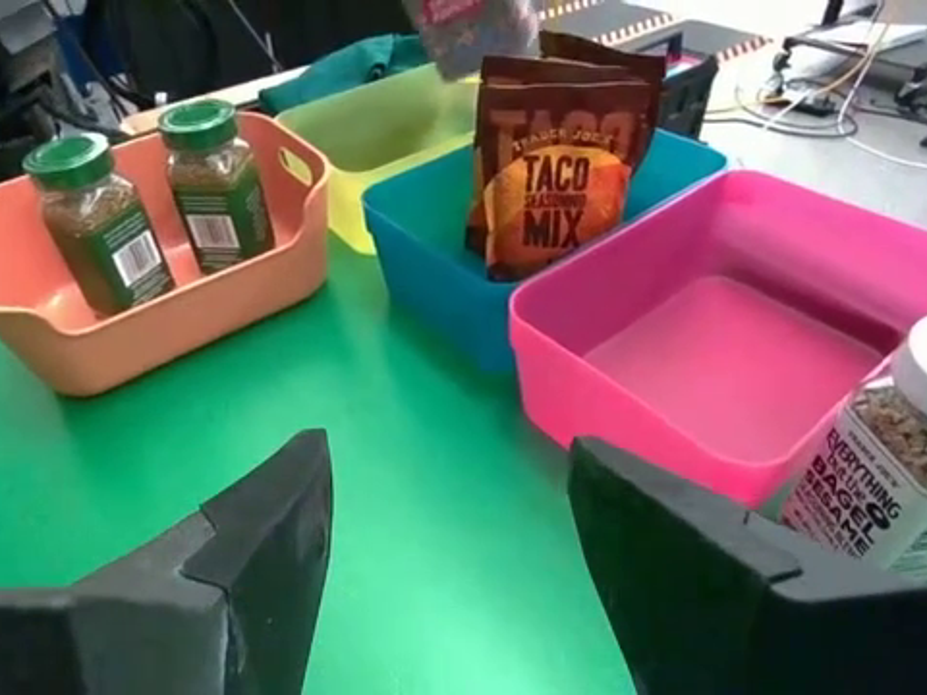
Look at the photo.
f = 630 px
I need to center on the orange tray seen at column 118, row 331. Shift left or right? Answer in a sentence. To line up with the orange tray seen at column 118, row 331, the gripper must shift left.
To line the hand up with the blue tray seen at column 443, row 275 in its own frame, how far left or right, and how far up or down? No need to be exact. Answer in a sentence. The sideways and vertical offset from the gripper's axis to the blue tray seen at column 443, row 275 is 1cm right and 2cm down.
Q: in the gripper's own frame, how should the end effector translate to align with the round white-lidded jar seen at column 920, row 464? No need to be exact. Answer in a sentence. Aiming the tool tip at the round white-lidded jar seen at column 920, row 464 without moving forward requires 15cm right and 4cm down.
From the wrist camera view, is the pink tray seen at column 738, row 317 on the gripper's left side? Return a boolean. false
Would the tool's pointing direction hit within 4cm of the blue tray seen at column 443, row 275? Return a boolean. true
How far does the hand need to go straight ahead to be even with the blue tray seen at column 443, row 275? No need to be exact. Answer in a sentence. The forward offset of the blue tray seen at column 443, row 275 from the gripper's fingertips along the approach axis is 22cm.
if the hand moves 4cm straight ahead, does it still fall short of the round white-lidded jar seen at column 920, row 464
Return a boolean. true
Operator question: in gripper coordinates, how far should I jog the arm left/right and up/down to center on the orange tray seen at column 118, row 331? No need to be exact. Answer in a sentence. The in-plane displacement from the gripper axis to the orange tray seen at column 118, row 331 amounts to 16cm left and 5cm down.
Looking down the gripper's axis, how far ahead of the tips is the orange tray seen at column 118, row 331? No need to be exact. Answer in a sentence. Depth-wise, along the approach, the orange tray seen at column 118, row 331 lies in front of the fingers by 21cm.
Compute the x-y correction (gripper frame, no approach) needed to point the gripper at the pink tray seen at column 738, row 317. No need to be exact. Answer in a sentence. To line the gripper up with the pink tray seen at column 738, row 317 in its own frame, it should move 18cm right and 5cm down.
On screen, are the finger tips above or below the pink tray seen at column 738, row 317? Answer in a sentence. In the photo, the finger tips are below the pink tray seen at column 738, row 317.
